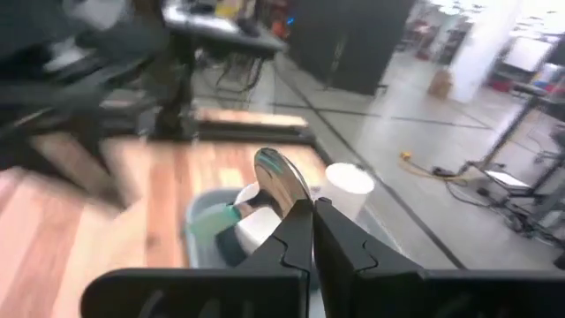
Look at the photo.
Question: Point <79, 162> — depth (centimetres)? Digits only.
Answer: 17.5

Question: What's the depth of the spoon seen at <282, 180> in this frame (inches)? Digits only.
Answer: 4.5

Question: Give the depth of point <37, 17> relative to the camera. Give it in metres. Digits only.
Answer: 0.123

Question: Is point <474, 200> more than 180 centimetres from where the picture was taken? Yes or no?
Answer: Yes

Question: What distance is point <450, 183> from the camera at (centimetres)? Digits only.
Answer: 279.2

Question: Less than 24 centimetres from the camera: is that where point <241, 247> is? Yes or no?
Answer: No

